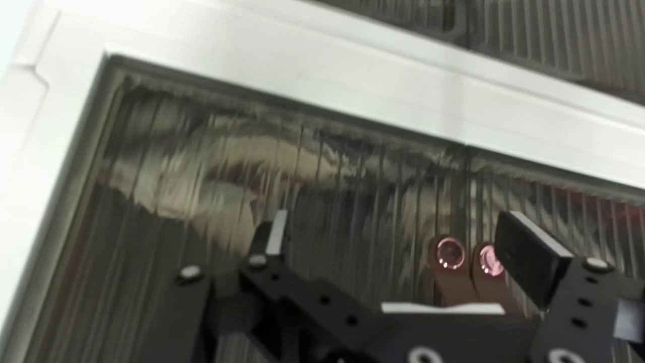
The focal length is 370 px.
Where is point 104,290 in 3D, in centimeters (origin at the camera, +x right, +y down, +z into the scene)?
(-9.9, 4.9, 16.8)

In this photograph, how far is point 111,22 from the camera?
191 millimetres

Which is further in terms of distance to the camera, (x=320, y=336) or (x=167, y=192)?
(x=167, y=192)

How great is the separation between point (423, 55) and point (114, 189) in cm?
18.5

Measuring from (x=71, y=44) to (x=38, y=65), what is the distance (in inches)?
0.72

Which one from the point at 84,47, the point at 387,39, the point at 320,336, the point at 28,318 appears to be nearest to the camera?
the point at 320,336

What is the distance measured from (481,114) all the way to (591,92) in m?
0.09

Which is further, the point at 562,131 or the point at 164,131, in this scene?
the point at 562,131

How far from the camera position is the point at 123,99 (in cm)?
19.0

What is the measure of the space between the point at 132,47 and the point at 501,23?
22.5 centimetres

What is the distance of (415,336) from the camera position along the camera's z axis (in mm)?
78

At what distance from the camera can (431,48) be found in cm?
22.5

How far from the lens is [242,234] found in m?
0.19

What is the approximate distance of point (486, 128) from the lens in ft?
0.72

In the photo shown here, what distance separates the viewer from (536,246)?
0.13 meters

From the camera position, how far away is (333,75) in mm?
208

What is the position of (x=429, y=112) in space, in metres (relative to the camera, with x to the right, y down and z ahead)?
(0.061, -0.040, 0.214)

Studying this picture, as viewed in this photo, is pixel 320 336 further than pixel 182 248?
No

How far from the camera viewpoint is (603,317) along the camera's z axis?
86 mm

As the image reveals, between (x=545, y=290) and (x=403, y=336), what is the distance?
7.7 cm

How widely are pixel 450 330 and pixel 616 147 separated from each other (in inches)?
8.68

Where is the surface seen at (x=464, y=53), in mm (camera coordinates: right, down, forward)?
(87, -80, 229)

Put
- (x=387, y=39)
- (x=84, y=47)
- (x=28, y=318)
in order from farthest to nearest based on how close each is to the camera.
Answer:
(x=387, y=39) > (x=84, y=47) > (x=28, y=318)
